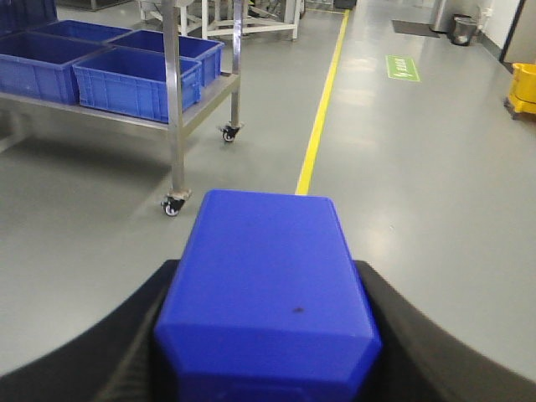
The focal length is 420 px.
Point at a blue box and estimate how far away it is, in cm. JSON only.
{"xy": [266, 322], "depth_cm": 8.4}
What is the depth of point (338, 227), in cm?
11.9
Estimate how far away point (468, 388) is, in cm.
6.6
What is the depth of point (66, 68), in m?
1.578
